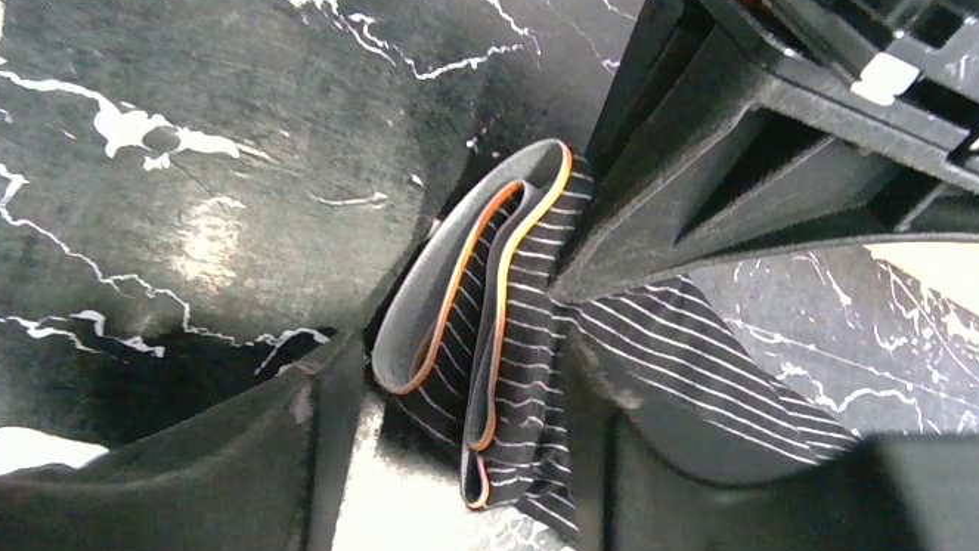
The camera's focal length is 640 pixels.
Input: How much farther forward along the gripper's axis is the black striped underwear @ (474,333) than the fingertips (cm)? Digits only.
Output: 0.5
